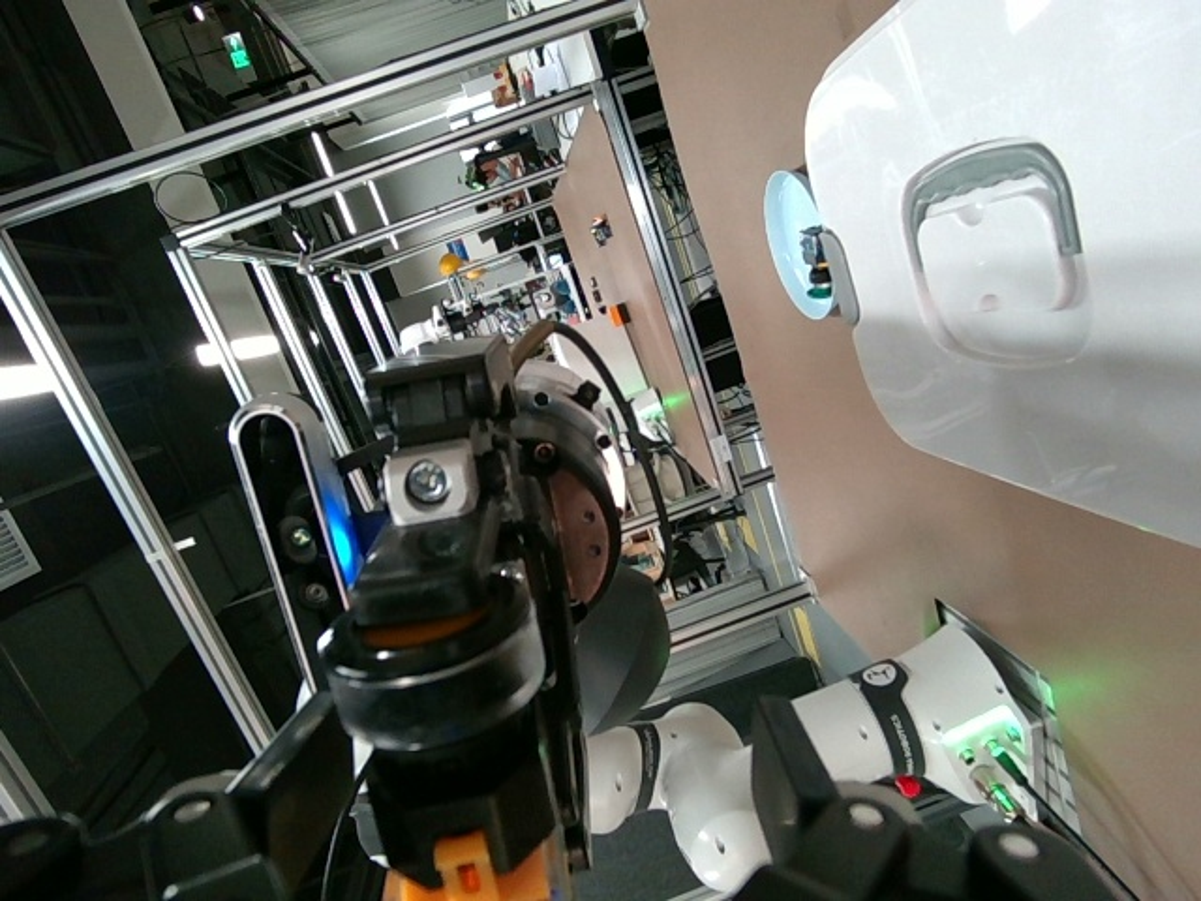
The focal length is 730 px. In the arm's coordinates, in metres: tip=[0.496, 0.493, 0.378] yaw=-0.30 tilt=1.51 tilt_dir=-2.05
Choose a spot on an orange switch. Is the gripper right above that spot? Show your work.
Orange switch: pixel (468, 871)
Going straight down, the gripper lands at: (557, 717)
Error right in the picture ≈ 0.014 m, ignoring height (the point only appears left of the landing spot because of the viewpoint)
Error up in the picture ≈ 0.025 m, ignoring height (the point only appears below the landing spot because of the viewpoint)
Picture right, in the arm's axes = (cos(yaw), sin(yaw)) = (cos(-0.30), sin(-0.30)) = (0.955, -0.296)
Picture up, in the arm's axes = (-sin(yaw), cos(yaw)) = (0.296, 0.955)
Move = error right × picture right + error up × picture up = 0.014 × (0.955, -0.296) + 0.025 × (0.296, 0.955) = (0.021, 0.020) m
Target = tip + move = (0.496, 0.493) + (0.021, 0.020) = (0.517, 0.513) m
Distance to move = √(0.021² + 0.020²) = 0.029 m
Lined up (within 0.02 m)? 0.029 ≥ 0.02, so no
